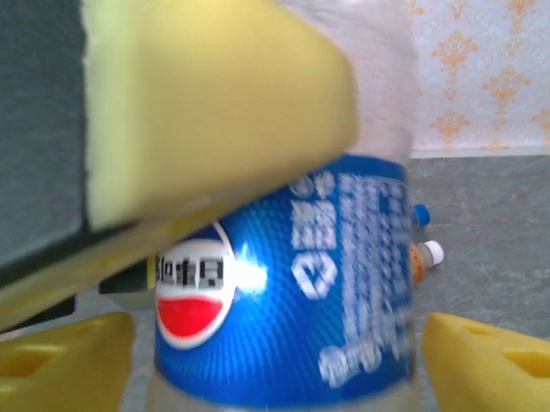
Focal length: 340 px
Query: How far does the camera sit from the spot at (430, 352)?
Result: ~9.0 centimetres.
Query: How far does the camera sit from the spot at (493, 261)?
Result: ~41.4 centimetres.
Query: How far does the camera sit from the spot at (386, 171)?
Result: ~6.2 centimetres.
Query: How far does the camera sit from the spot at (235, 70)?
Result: ~3.9 centimetres.
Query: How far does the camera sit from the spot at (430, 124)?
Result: ~57.4 centimetres.
